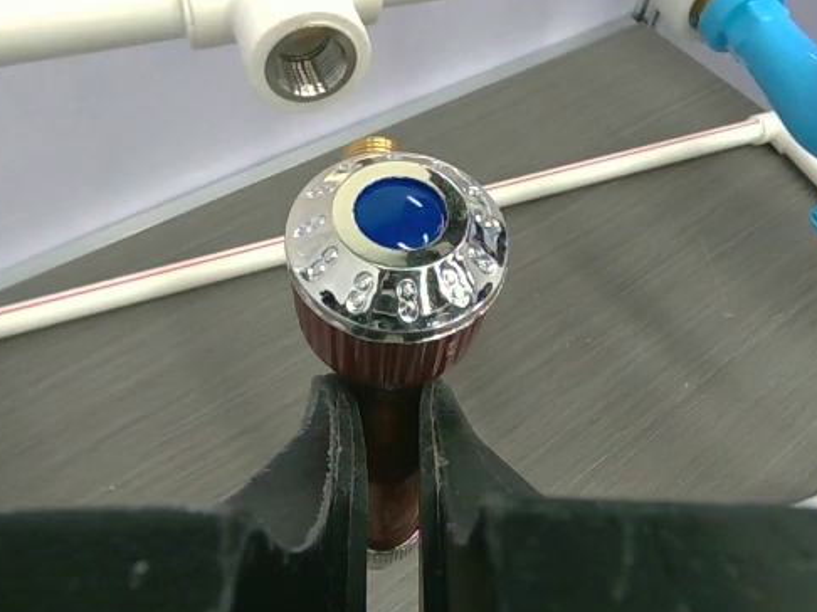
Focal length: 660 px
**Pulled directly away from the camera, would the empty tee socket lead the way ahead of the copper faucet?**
yes

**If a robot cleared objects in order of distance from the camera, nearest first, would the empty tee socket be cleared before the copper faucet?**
no

